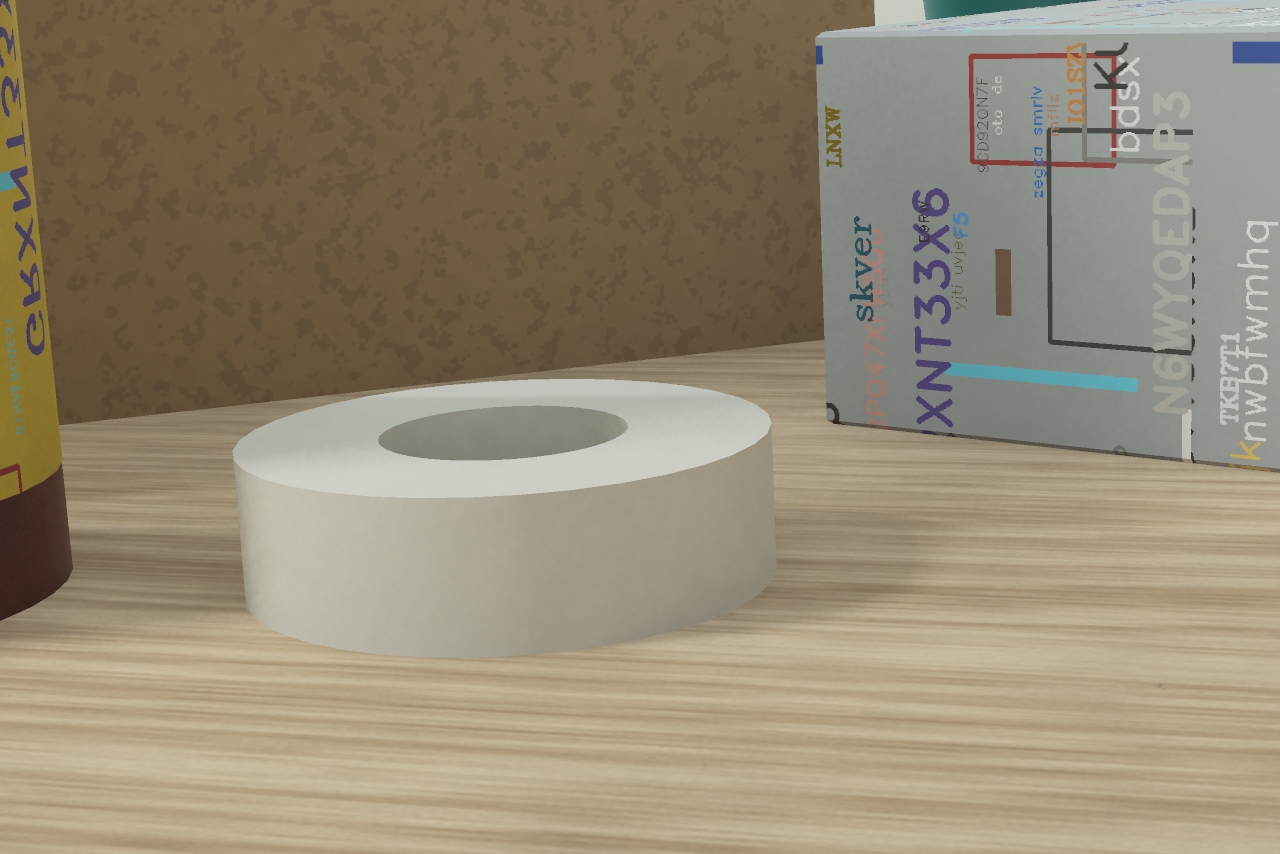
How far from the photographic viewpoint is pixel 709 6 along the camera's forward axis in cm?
42.9

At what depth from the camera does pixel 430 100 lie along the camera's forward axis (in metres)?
0.414

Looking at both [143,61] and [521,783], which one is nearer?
[521,783]

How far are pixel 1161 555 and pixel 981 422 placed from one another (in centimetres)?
7.0

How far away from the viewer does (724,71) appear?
0.432m

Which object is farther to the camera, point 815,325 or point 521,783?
point 815,325

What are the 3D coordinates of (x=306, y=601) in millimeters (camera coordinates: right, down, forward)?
(-39, 21, 268)

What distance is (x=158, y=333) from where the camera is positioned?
0.405m

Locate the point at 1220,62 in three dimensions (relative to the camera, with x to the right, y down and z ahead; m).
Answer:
(0.082, -0.051, 0.320)

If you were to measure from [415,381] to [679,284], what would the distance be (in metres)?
0.055

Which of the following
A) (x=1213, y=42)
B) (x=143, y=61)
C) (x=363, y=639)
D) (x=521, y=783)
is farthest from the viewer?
(x=143, y=61)

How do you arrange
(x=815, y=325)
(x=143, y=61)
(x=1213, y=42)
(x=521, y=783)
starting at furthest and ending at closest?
(x=815, y=325) > (x=143, y=61) > (x=1213, y=42) > (x=521, y=783)

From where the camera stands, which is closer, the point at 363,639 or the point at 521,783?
the point at 521,783

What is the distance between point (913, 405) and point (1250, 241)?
6.3cm

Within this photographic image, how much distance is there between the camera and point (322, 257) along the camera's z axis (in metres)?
0.413

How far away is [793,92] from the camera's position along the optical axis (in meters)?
0.438

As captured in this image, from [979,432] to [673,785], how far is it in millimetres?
150

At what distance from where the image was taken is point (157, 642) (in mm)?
272

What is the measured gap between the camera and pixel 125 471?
1.193ft

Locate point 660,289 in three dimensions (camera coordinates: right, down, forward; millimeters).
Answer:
(4, -26, 436)

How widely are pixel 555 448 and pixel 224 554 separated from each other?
0.048 metres

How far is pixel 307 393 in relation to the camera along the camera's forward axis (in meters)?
0.416

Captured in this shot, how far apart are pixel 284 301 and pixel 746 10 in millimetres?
104
